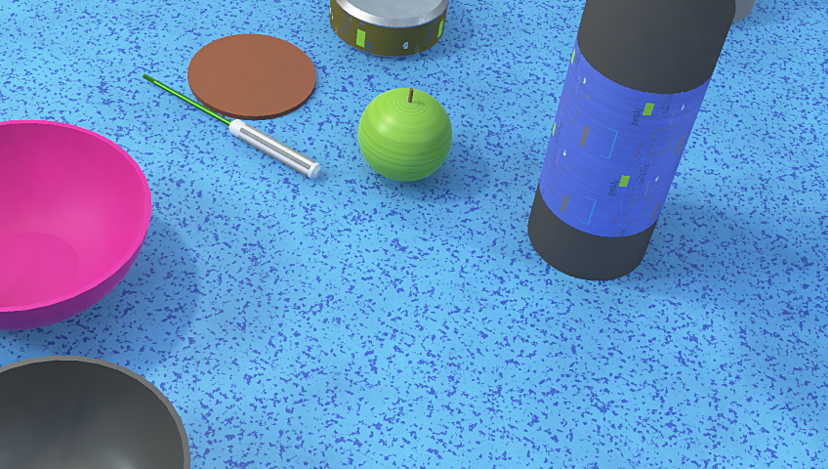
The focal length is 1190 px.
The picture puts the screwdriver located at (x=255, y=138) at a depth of 76.9cm.
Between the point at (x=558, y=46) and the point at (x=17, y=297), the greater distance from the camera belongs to the point at (x=558, y=46).
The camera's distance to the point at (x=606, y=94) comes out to 63.2cm.
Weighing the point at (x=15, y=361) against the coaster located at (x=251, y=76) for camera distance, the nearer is the point at (x=15, y=361).
